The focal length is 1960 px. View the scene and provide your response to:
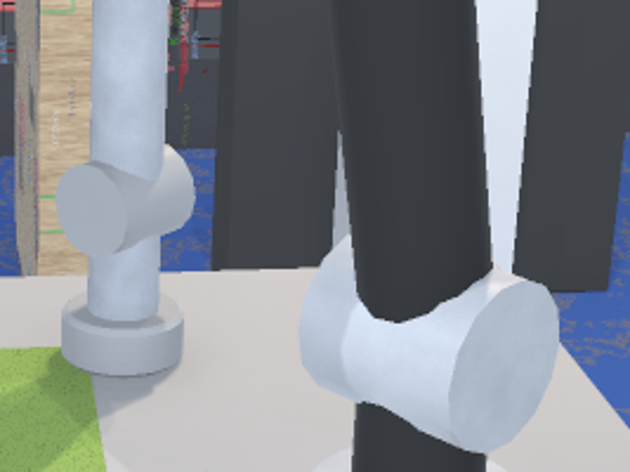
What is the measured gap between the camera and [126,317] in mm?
1292

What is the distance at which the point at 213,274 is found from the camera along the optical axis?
4.828 ft

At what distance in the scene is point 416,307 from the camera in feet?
3.324

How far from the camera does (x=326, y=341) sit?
1050mm
